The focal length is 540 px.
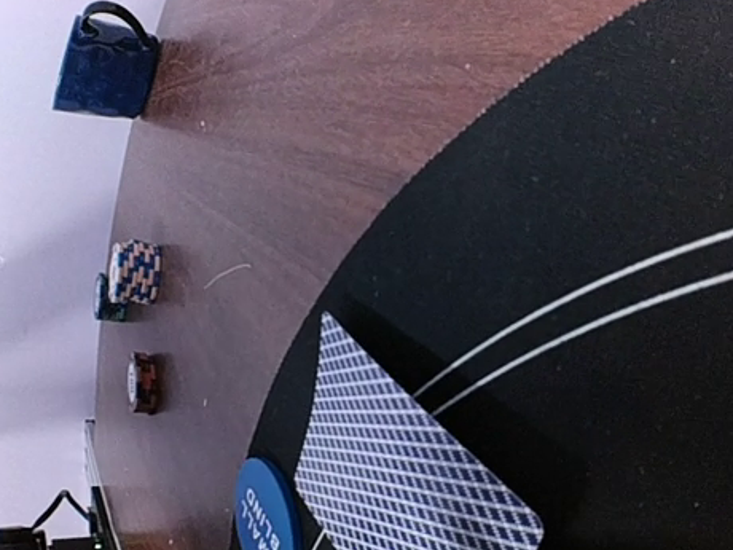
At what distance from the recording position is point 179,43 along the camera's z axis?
0.380m

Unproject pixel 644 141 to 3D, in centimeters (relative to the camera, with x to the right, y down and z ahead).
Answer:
(4.6, -2.3, 8.0)

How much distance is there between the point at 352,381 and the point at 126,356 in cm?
34.1

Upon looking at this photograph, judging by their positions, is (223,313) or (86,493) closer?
(223,313)

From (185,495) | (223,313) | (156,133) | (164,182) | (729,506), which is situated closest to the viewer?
(729,506)

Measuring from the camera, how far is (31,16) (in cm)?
46.5

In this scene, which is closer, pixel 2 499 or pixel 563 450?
pixel 563 450

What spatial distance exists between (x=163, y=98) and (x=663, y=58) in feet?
1.285

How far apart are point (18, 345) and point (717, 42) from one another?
27.82 inches

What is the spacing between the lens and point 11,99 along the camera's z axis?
1.587 feet

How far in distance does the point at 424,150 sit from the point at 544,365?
0.207ft

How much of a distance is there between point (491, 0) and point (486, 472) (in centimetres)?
10.6

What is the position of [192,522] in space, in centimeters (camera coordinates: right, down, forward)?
(-9.6, 13.0, 25.9)

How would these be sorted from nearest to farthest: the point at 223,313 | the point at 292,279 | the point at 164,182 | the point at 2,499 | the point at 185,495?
the point at 292,279 < the point at 223,313 < the point at 185,495 < the point at 164,182 < the point at 2,499

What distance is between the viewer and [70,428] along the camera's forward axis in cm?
63.7

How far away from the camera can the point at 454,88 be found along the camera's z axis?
12.4 centimetres

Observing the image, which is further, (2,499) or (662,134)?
(2,499)

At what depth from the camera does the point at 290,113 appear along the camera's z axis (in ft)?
0.644

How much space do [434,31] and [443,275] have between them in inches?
2.61

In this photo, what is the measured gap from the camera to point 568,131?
0.094 m

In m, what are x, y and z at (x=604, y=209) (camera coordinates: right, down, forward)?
(0.041, -0.012, 0.086)

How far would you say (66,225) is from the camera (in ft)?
1.839

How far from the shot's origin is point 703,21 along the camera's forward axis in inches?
2.81
